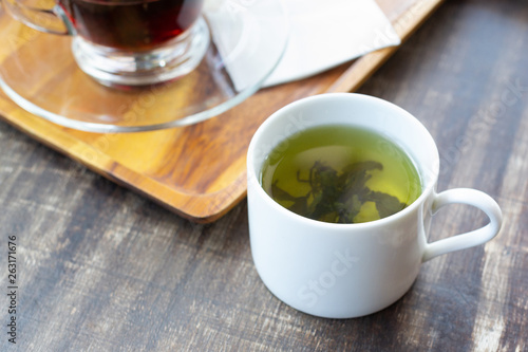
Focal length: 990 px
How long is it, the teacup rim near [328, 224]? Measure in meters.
0.078 m
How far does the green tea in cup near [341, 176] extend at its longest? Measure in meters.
0.071 m
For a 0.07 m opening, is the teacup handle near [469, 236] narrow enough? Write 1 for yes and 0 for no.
1
